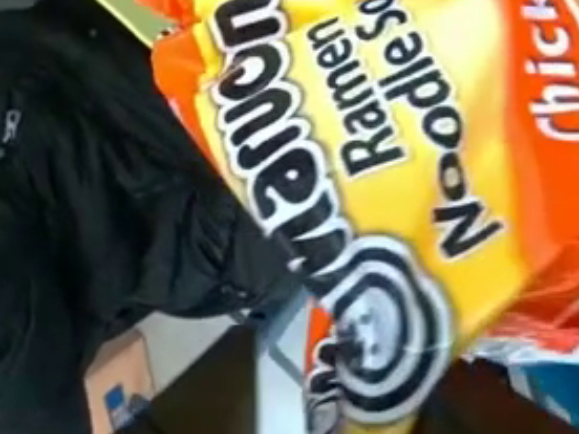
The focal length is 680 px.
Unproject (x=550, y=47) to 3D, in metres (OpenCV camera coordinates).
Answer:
(0.036, -0.023, 0.096)

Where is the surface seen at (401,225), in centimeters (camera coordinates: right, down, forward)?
(1.4, 0.1, 8.6)

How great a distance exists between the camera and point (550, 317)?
0.295 feet

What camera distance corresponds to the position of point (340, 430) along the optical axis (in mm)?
83

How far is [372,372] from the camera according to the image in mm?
82

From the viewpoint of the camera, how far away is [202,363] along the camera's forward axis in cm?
8.8

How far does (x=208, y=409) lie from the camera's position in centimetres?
7.3

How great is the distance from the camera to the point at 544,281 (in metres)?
0.09

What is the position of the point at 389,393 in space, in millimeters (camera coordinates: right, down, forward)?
(12, 21, 82)

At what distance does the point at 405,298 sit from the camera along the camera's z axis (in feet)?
0.27

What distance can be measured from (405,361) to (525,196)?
0.03 metres

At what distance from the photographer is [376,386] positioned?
0.269 ft

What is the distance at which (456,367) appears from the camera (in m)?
0.09
